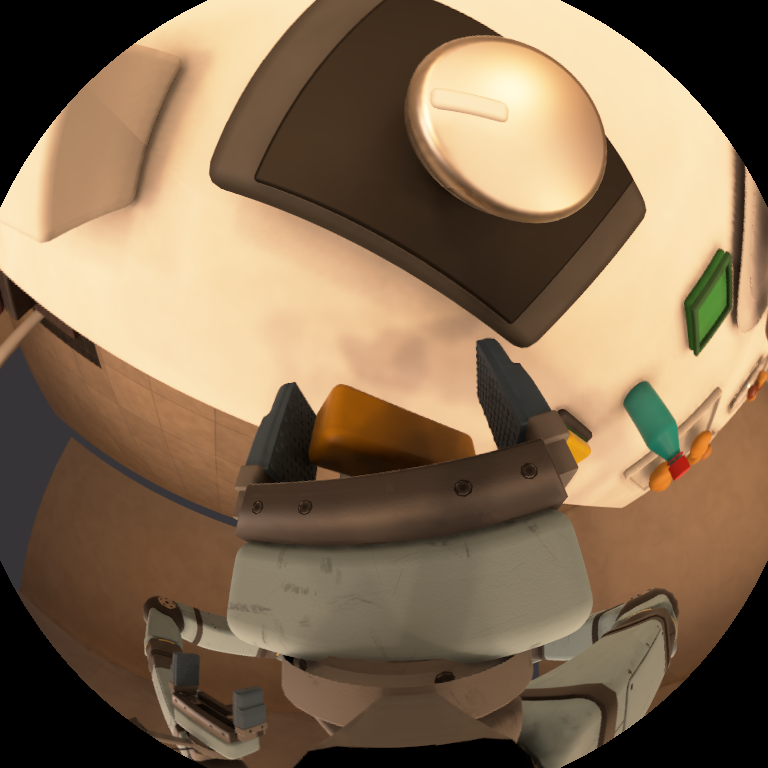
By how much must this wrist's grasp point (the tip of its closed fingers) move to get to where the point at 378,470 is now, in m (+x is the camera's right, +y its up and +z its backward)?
(-0.006, -0.036, 0.021)

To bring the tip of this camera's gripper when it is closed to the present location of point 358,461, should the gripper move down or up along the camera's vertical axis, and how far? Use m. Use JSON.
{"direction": "down", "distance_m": 0.030}

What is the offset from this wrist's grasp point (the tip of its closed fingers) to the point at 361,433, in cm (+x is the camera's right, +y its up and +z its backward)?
(-1.2, -1.7, 3.0)

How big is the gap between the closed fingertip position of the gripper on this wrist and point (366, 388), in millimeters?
88

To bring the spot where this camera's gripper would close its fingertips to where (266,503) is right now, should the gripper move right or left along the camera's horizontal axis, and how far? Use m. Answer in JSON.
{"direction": "left", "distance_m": 0.040}

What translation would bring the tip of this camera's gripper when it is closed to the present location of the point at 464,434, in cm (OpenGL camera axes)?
(4.3, -2.7, -1.0)

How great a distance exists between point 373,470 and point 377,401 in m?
0.03

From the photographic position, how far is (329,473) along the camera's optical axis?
197.5cm

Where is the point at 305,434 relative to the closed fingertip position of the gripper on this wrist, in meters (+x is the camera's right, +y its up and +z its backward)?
(-0.043, -0.023, 0.007)

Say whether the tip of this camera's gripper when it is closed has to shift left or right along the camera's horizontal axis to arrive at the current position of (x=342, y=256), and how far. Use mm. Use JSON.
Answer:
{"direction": "left", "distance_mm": 29}

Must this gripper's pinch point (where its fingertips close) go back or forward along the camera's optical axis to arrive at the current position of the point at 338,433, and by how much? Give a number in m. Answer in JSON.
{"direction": "back", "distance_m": 0.035}

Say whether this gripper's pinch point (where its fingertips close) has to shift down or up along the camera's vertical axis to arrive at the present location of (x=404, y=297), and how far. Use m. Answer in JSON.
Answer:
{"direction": "up", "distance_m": 0.059}

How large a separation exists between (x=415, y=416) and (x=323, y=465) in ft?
0.17

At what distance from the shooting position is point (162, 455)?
2069 millimetres

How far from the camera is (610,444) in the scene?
311mm

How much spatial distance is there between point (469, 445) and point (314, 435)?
0.278 ft

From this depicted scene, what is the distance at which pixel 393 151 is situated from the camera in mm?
56

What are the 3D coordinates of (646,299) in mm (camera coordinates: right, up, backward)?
(247, 80, -138)

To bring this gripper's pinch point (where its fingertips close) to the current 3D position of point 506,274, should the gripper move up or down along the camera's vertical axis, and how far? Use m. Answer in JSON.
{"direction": "up", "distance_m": 0.045}

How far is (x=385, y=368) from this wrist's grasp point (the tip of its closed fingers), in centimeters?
7.2
